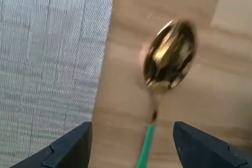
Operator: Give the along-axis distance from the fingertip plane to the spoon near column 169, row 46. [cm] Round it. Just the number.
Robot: 3
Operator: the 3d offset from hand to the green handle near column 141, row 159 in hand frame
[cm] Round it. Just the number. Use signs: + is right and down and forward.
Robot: 1, 4, 3
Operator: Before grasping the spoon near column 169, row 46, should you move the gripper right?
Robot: Yes.
